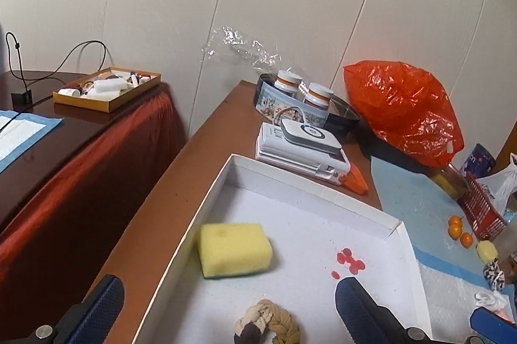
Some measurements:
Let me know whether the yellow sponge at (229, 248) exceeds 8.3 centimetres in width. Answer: Nope
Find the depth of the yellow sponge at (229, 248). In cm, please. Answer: 20.8 centimetres
